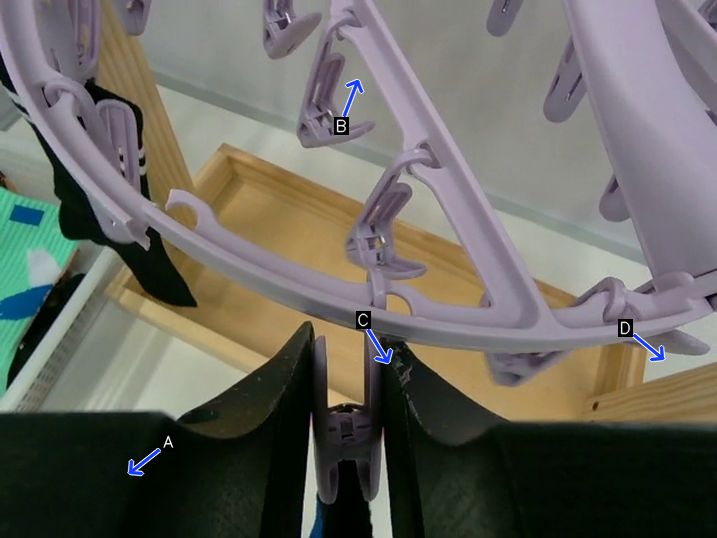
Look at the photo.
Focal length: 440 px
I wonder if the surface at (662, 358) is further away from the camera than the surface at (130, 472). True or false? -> True
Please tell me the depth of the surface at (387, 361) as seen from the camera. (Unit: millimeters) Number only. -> 112
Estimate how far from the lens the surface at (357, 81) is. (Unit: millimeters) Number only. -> 565
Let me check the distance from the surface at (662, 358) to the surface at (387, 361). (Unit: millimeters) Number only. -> 587
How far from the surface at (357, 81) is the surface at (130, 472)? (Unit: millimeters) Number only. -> 595
